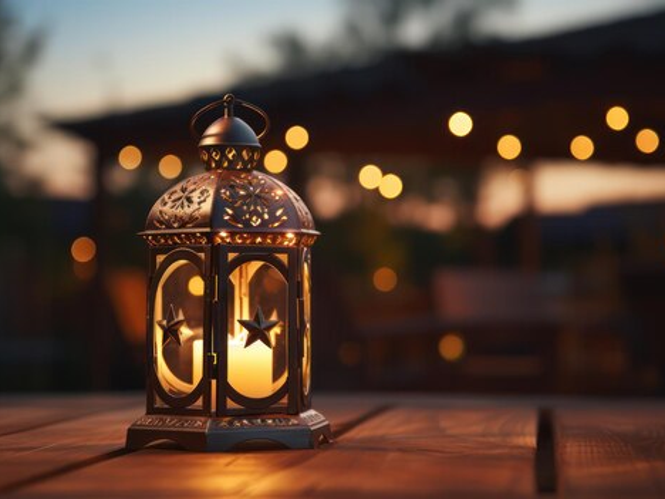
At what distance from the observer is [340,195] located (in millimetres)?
25110

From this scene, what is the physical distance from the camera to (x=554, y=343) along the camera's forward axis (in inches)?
381

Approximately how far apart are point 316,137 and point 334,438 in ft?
26.0

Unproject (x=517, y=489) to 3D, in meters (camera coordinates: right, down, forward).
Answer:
(0.24, 0.30, 1.73)

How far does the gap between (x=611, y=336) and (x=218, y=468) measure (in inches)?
488

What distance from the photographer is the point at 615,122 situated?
9281mm

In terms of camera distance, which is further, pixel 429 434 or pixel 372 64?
pixel 372 64

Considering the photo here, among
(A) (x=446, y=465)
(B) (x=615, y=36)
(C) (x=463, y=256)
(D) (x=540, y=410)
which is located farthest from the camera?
(C) (x=463, y=256)

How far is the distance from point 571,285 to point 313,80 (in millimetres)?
11088

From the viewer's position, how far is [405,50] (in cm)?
834

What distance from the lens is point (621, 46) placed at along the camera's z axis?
7.89m

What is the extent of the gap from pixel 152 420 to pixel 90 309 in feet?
26.7

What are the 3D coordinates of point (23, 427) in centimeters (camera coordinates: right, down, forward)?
(-61, 35, 271)

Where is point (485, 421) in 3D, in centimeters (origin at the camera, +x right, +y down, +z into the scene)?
(32, 36, 286)

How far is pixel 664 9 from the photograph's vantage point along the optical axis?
32.3 ft

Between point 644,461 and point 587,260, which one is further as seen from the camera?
point 587,260

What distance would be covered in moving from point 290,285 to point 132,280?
9.09m

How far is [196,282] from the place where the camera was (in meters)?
2.45

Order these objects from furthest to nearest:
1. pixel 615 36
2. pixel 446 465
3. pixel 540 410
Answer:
pixel 615 36
pixel 540 410
pixel 446 465

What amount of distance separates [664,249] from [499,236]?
5051 millimetres

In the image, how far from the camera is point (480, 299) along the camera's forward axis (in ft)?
33.8

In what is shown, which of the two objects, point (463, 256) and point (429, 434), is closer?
point (429, 434)

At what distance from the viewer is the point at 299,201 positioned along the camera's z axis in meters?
2.51
